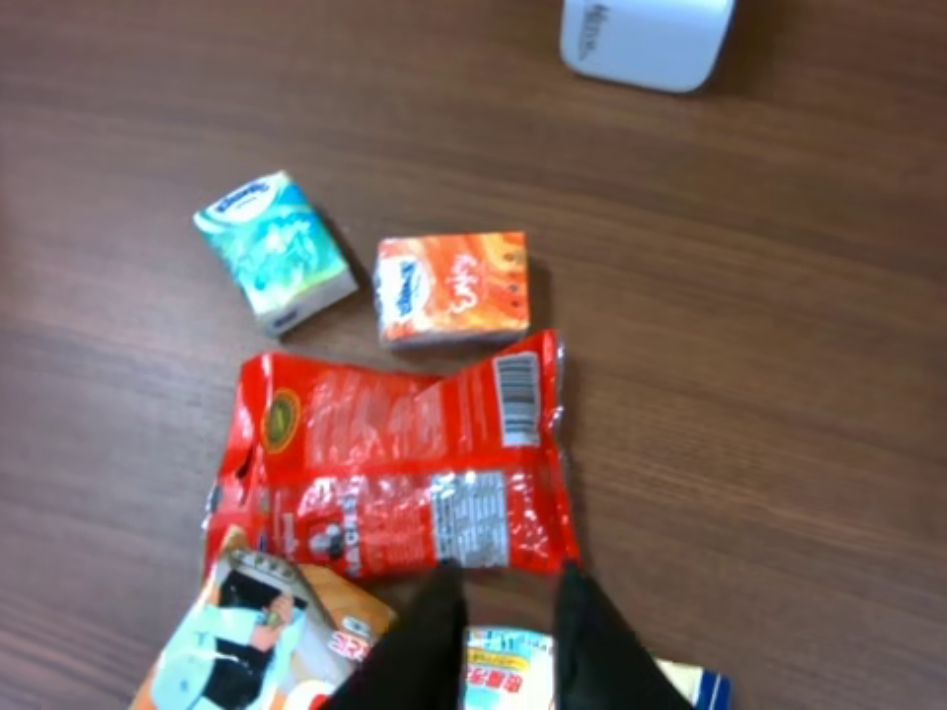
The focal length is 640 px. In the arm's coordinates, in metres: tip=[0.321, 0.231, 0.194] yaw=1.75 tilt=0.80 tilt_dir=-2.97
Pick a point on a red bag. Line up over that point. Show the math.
Red bag: at (399, 464)
Spot straight below the gripper: (506, 598)
Gap right in the image ≈ -0.047 m
Gap up in the image ≈ 0.053 m
Image right, in the arm's axes = (cos(yaw), sin(yaw)) = (cos(1.75), sin(1.75)) = (-0.178, 0.984)
Image up, in the arm's axes = (-sin(yaw), cos(yaw)) = (-0.984, -0.178)
Move = gap right × image right + gap up × image up = -0.047 × (-0.178, 0.984) + 0.053 × (-0.984, -0.178) = (-0.044, -0.056) m
Goal = tip + move = (0.321, 0.231) + (-0.044, -0.056) = (0.277, 0.175) m
Length of the move = √((-0.044)² + (-0.056)²) = 0.071 m
Lined up before moving (within 0.02 m)? 0.071 ≥ 0.02, so no
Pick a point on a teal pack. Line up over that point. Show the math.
Teal pack: at (275, 249)
Spot straight below the gripper: (506, 598)
Gap right in the image ≈ -0.116 m
Gap up in the image ≈ 0.160 m
Image right, in the arm's axes = (cos(yaw), sin(yaw)) = (cos(1.75), sin(1.75)) = (-0.178, 0.984)
Image up, in the arm's axes = (-sin(yaw), cos(yaw)) = (-0.984, -0.178)
Move = gap right × image right + gap up × image up = -0.116 × (-0.178, 0.984) + 0.160 × (-0.984, -0.178) = (-0.137, -0.143) m
Goal = tip + move = (0.321, 0.231) + (-0.137, -0.143) = (0.184, 0.088) m
Length of the move = √((-0.137)² + (-0.143)²) = 0.198 m
Lined up before moving (within 0.02 m)? 0.198 ≥ 0.02, so no
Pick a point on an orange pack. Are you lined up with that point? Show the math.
Orange pack: at (452, 286)
Spot straight below the gripper: (506, 598)
Gap right in the image ≈ -0.028 m
Gap up in the image ≈ 0.139 m
Image right, in the arm's axes = (cos(yaw), sin(yaw)) = (cos(1.75), sin(1.75)) = (-0.178, 0.984)
Image up, in the arm's axes = (-sin(yaw), cos(yaw)) = (-0.984, -0.178)
Move = gap right × image right + gap up × image up = -0.028 × (-0.178, 0.984) + 0.139 × (-0.984, -0.178) = (-0.132, -0.052) m
Goal = tip + move = (0.321, 0.231) + (-0.132, -0.052) = (0.189, 0.179) m
Length of the move = √((-0.132)² + (-0.052)²) = 0.142 m
Lined up (within 0.02 m)? 0.142 ≥ 0.02, so no
